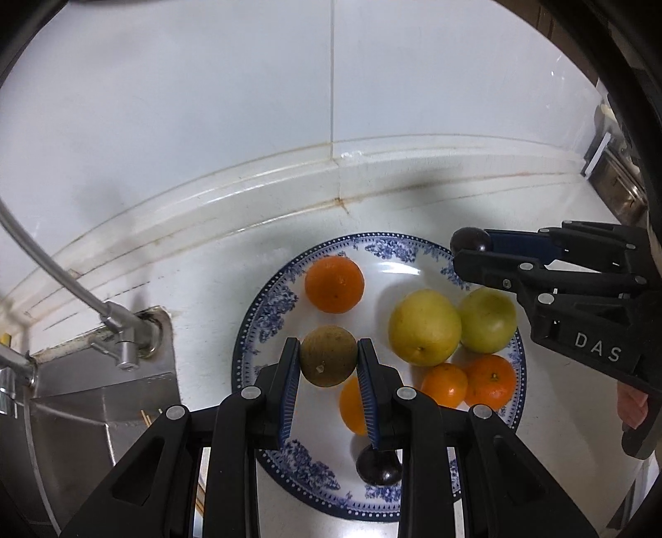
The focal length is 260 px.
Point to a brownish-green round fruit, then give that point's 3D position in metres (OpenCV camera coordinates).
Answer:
[328, 361], at (0.000, 0.034, 0.105)

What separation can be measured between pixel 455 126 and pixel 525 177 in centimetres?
20.8

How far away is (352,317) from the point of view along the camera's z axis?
182 mm

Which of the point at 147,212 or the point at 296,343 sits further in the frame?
the point at 147,212

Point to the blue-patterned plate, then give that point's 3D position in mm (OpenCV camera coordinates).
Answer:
(265, 314), at (-45, 24, 175)

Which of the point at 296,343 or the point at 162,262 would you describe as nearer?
the point at 296,343

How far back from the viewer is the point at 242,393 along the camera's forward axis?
0.254ft

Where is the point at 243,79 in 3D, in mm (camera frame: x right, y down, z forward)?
(-60, -142, 130)

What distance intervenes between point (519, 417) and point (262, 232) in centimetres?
27.1

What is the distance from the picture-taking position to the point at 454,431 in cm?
6.3

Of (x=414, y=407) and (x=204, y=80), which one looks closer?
(x=414, y=407)

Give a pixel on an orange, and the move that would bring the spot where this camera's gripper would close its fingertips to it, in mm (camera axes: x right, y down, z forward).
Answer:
(334, 284), offset (4, -33, 31)

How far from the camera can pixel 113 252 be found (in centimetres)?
18.4

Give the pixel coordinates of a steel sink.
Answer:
(83,409)

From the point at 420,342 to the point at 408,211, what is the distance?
15.6 cm

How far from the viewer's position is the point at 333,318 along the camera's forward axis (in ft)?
0.594

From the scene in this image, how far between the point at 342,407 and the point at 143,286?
0.697ft

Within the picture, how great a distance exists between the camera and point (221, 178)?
0.637 ft

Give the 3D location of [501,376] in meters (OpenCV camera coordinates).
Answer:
(0.110, 0.061, 0.127)

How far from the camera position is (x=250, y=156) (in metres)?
0.189

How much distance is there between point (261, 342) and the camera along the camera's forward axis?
6.52 inches
